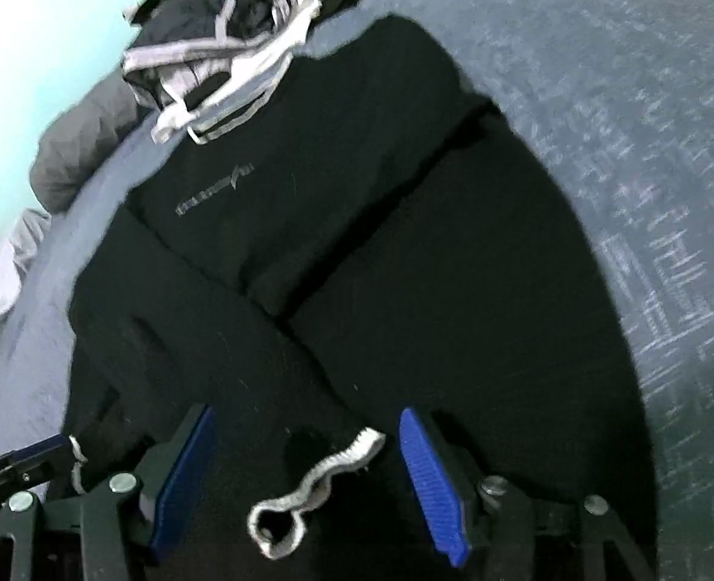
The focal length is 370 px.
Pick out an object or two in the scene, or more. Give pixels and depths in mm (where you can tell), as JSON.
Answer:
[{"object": "white cuff", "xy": [314, 487], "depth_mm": 119}, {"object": "blue bedspread", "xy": [669, 175]}]

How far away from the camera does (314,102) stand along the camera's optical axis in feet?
0.931

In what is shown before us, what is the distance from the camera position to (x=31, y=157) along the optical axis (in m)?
0.999

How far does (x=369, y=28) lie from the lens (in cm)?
30.4

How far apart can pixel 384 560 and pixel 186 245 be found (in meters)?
0.265

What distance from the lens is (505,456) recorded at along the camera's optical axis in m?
0.101

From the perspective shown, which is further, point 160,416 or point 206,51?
point 206,51

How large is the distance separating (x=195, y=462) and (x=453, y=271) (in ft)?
0.375

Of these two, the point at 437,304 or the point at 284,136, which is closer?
the point at 437,304

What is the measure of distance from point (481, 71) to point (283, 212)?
0.169 metres

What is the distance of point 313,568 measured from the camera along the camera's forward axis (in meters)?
0.107

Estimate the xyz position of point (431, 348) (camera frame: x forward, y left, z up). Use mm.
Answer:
(133, -27, -21)

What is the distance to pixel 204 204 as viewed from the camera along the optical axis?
297 millimetres

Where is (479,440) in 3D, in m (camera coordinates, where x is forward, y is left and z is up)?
(0.108, -0.041, -0.047)

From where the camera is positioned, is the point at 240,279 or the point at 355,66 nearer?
the point at 240,279

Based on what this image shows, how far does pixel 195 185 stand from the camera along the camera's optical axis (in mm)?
331

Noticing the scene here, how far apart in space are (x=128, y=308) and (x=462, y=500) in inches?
11.60

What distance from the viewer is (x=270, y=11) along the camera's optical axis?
487mm
